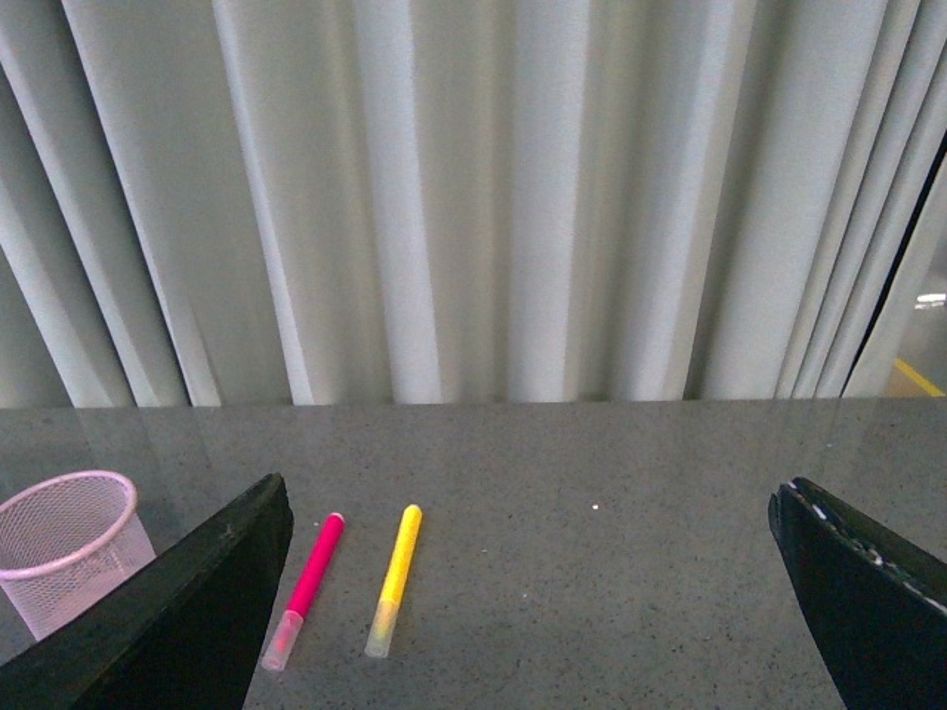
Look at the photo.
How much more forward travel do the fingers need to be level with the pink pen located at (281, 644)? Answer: 16.6 centimeters
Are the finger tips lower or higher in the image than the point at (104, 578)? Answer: Higher
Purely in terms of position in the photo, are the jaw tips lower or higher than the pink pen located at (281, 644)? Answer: Higher
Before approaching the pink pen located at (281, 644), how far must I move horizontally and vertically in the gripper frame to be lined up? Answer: Left 13.6 centimeters; down 28.7 centimeters
